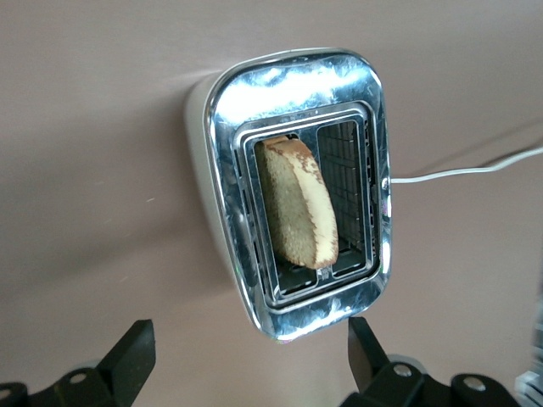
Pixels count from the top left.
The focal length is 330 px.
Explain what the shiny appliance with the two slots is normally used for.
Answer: It is normally used for browning slices of bread with heat.
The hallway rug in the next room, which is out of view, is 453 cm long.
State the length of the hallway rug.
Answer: The hallway rug is 453 cm long.
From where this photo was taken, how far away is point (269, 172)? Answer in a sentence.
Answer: It's about 9.8 inches away.
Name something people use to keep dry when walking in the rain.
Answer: People often use an umbrella to keep dry in the rain.
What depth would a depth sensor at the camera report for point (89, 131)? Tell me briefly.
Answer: Looks like 14.0 inches.
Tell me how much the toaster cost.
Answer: I can't tell from the photo.
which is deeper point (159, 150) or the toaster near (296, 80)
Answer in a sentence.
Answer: Point (159, 150) is more distant.
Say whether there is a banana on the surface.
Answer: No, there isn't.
